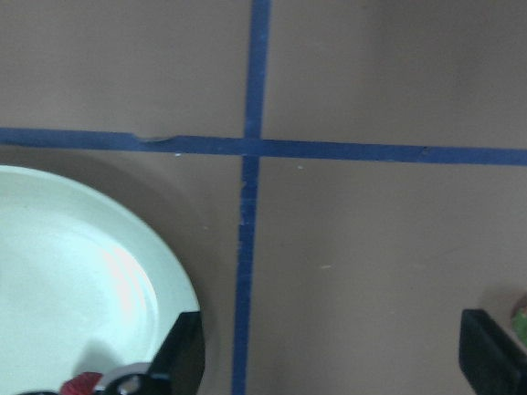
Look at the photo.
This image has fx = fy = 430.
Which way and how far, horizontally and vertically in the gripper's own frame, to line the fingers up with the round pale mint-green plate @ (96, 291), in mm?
Aligning the claw with the round pale mint-green plate @ (96, 291) in the end effector's frame takes 133 mm left and 23 mm down.
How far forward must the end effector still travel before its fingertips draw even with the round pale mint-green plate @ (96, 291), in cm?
The round pale mint-green plate @ (96, 291) is 8.6 cm ahead.
